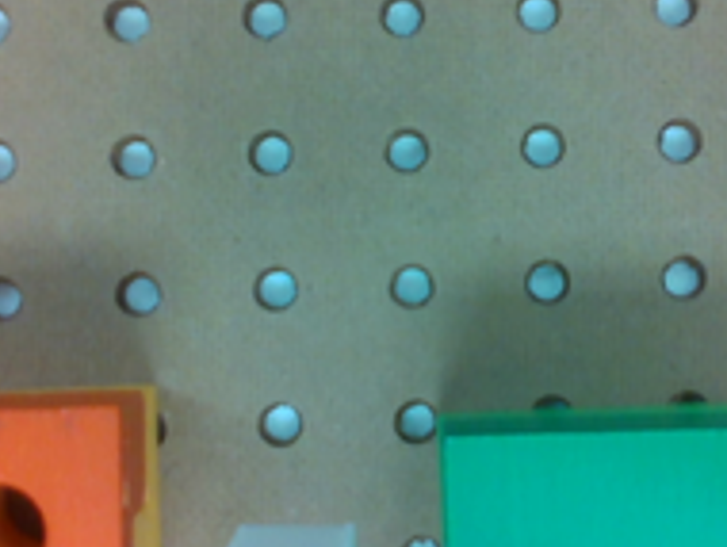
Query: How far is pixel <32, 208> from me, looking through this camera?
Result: Roughly 22.0 cm.
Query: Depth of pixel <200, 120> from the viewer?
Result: Around 21.8 cm.
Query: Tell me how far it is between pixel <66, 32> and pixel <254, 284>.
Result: Estimated: 5.8 cm.
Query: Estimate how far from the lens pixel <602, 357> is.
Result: Looks like 21.7 cm.
